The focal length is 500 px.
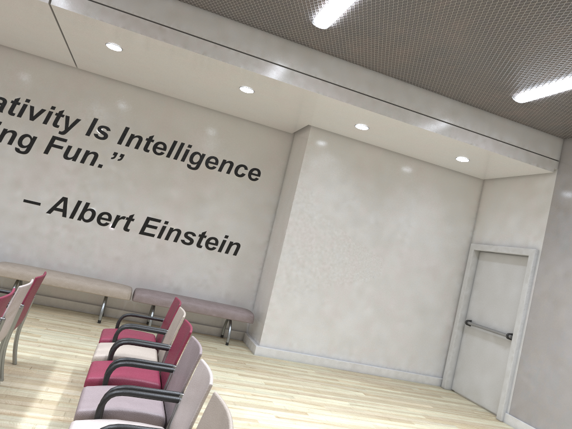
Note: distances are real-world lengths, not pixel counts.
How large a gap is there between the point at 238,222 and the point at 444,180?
3468 millimetres

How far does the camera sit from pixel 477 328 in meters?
7.77

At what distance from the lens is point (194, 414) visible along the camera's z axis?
239 centimetres

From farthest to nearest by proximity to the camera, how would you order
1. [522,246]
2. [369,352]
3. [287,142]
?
[287,142], [369,352], [522,246]

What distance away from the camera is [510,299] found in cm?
725

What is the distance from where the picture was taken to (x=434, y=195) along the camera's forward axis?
26.7 ft

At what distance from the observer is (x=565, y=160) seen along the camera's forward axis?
22.5 ft

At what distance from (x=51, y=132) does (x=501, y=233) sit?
697 centimetres

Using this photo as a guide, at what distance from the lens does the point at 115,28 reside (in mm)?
5345

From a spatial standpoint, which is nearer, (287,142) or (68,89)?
(68,89)

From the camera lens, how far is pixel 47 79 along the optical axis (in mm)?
7277

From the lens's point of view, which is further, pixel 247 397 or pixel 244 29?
pixel 244 29

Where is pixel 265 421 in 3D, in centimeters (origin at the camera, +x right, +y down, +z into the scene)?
(-20, 193, 462)

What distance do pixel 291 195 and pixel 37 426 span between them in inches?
192

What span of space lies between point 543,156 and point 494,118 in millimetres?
968

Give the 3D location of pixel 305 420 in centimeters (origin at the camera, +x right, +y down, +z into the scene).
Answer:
(19, 204, 490)

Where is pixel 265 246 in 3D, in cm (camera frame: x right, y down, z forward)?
(-35, 52, 820)

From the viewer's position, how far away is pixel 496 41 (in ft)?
15.6

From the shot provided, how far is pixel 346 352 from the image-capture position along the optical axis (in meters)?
7.69

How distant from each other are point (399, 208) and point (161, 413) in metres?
5.77

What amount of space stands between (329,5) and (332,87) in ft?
4.33

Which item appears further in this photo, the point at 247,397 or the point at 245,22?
the point at 245,22

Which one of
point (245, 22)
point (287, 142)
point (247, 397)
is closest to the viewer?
point (247, 397)
